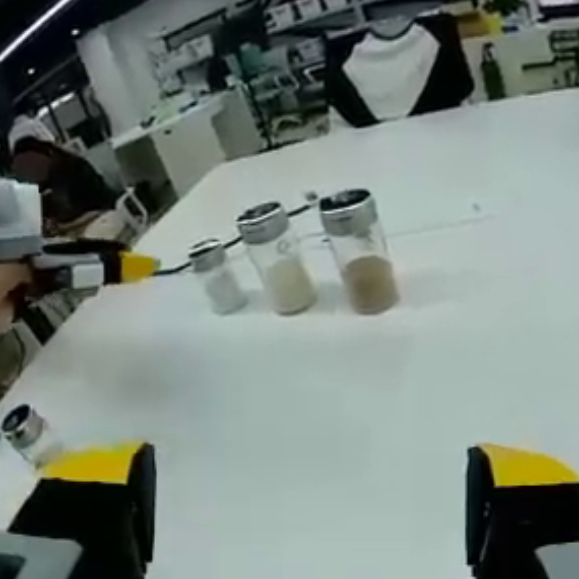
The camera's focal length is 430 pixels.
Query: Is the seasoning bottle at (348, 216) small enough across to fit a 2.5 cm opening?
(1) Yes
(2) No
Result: 2
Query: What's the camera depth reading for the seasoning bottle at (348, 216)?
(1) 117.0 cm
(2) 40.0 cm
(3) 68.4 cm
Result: 2
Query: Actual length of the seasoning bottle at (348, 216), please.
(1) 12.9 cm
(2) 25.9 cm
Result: 1
